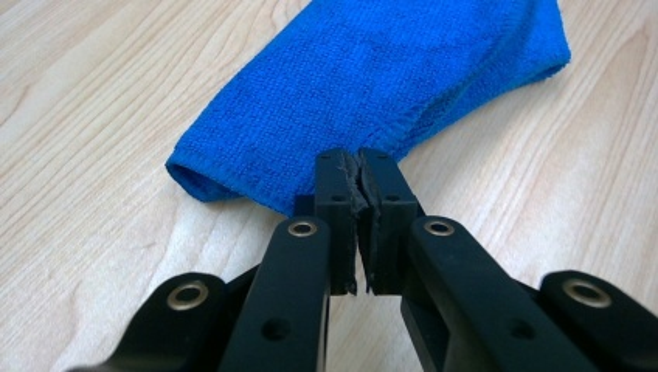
Report the depth value at the point at (67,107). (Unit: millimeters) Reply in plain English.
The distance from the camera to the point at (67,107) is 156 millimeters.
Find the distance between the point at (39,19) and the camera. (Unit: millimeters) Reply in plain English.
The point at (39,19) is at a depth of 181 millimeters.
The point at (537,203) or the point at (256,154): which one is nearer the camera? Reply in plain English.
Comparing the point at (537,203) and the point at (256,154), the smaller distance from the camera belongs to the point at (256,154).
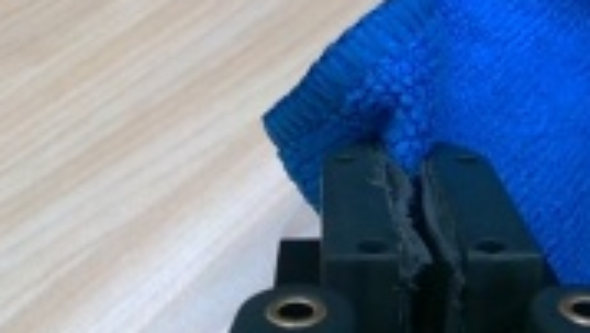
Report the depth value at the point at (21,100). (Unit: millimeters) Reply in plain English.
The distance from the camera to the point at (21,100) is 268 millimeters.
Find the distance between the point at (18,64) and the camera. (Unit: millimeters) Reply in plain English.
The point at (18,64) is at a depth of 282 millimeters.
The point at (383,156) or the point at (255,242): which one is nearer the camera? Reply in plain English.
Comparing the point at (383,156) and the point at (255,242), the smaller distance from the camera belongs to the point at (383,156).
